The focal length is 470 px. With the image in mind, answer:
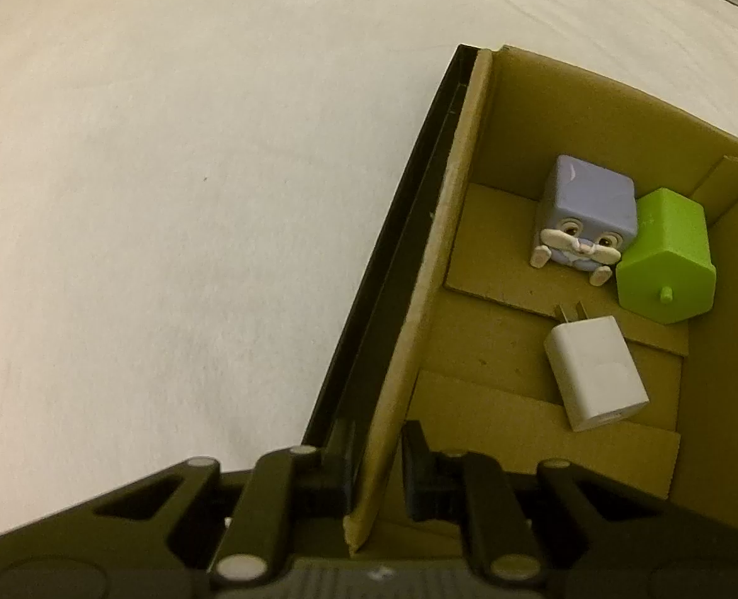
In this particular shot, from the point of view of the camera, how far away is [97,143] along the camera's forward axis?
0.875ft

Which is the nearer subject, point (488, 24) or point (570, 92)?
point (570, 92)

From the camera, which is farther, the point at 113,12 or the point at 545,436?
the point at 113,12

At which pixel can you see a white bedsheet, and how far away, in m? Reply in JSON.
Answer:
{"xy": [133, 214], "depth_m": 0.245}

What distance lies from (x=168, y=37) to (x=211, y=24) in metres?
0.036

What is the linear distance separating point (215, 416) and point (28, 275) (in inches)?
6.26

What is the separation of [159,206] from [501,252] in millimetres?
186

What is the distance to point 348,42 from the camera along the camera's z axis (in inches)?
11.25

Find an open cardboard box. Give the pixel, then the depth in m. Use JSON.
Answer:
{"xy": [733, 278], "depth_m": 0.166}

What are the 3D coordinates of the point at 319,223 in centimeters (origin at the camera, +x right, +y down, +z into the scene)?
(-2.5, -3.9, 23.8)

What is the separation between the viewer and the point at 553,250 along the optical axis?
7.77 inches

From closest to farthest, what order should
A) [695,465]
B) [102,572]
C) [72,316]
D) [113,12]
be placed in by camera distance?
[102,572] → [695,465] → [72,316] → [113,12]

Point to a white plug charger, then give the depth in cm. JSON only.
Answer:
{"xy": [597, 371], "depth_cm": 17.3}

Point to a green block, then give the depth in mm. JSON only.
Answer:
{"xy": [666, 259], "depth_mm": 169}

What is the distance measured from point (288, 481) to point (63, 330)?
20.9 centimetres

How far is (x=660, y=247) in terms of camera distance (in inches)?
6.65

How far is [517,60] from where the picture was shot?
158mm

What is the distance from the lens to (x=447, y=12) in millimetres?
297

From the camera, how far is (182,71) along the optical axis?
0.285m

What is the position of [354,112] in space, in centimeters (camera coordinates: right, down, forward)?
(-0.8, -11.0, 26.3)

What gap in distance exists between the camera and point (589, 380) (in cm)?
17.2

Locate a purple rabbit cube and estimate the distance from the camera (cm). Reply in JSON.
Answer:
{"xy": [587, 214], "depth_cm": 17.9}
